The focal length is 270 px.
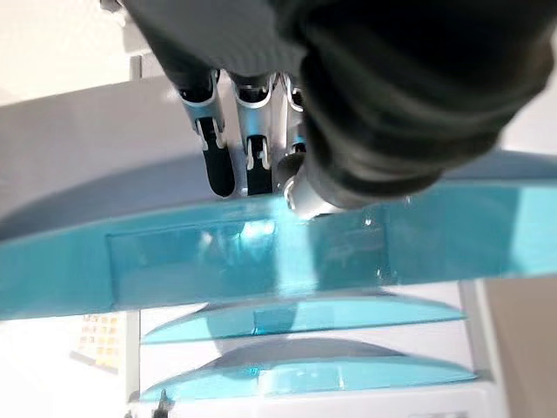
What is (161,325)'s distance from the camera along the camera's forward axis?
37.1 centimetres

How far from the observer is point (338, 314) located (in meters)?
0.32

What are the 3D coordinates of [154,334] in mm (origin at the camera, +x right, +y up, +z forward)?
(-163, -144, 371)

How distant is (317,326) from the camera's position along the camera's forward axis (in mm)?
314

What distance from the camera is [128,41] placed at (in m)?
0.52

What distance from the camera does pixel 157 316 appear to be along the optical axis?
0.37 m

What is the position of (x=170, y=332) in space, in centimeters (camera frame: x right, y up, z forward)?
(-14.0, -13.9, 36.7)

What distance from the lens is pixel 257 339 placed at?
0.33 metres

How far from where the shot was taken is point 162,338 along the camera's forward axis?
368 millimetres

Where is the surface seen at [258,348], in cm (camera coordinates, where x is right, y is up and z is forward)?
(-1.7, -14.3, 32.3)

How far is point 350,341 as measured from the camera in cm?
31.6

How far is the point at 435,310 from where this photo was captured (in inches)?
12.58
